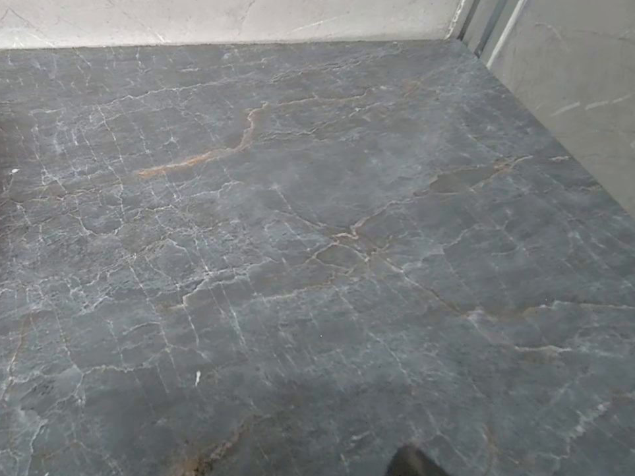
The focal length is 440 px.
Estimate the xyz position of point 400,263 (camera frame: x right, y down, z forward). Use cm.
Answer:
(4.0, 1.2, 26.8)

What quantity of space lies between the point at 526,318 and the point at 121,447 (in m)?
0.203

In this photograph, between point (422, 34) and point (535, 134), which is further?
point (422, 34)

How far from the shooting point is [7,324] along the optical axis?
0.180m

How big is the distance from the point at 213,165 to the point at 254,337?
0.118 m

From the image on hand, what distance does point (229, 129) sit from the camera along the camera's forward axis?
1.027 ft

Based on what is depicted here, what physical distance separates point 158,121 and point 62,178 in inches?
3.35

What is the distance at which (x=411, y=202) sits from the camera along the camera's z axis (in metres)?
0.302

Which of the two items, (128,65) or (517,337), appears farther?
(128,65)

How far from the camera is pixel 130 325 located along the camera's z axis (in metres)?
0.199

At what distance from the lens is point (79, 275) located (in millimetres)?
207

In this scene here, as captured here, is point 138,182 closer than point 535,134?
Yes

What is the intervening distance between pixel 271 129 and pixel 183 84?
0.086m

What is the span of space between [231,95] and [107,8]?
15.5 cm

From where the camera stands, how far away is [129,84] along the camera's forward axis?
327 mm

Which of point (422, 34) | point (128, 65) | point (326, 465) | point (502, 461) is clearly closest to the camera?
point (326, 465)

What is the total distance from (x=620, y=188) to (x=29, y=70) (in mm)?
450

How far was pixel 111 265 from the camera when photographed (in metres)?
0.217

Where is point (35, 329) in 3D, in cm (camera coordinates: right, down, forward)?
(-13.1, 4.2, 18.3)

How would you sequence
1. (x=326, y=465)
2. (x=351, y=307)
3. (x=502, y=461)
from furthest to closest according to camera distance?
(x=351, y=307) → (x=502, y=461) → (x=326, y=465)

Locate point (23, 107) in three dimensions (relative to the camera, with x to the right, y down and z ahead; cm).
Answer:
(-21.8, -9.2, 28.3)

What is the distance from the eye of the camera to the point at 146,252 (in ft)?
0.746

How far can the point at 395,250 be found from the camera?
10.73 inches
